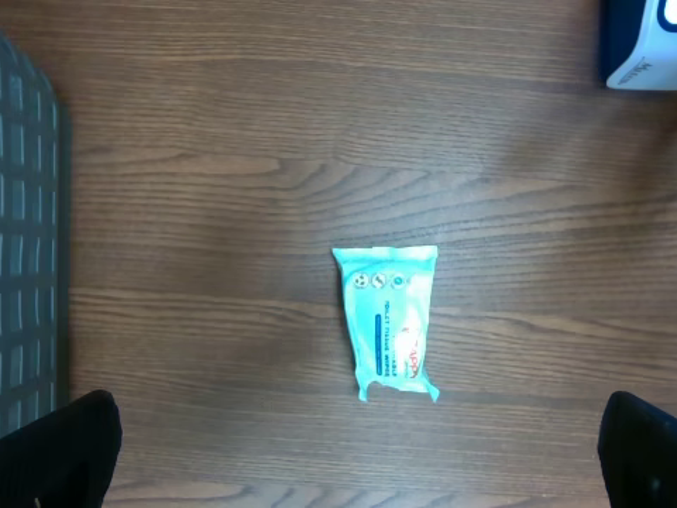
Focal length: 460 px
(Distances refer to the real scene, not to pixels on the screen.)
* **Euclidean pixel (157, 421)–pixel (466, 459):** 0.272 m
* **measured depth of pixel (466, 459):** 0.400 m
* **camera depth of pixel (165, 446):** 0.398 m
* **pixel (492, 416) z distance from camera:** 0.401 m
